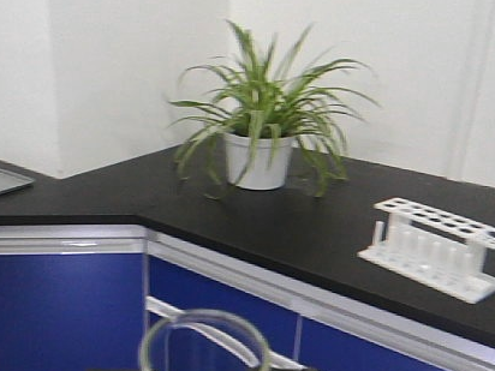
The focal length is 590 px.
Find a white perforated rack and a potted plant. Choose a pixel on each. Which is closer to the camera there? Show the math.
White perforated rack: at (439, 261), depth ≈ 99.9 cm
Potted plant: at (264, 109), depth ≈ 127.9 cm
Comparison: 99.9 < 127.9
Answer: white perforated rack
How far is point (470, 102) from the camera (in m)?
1.447
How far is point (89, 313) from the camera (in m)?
1.351
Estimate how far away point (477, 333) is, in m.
0.870
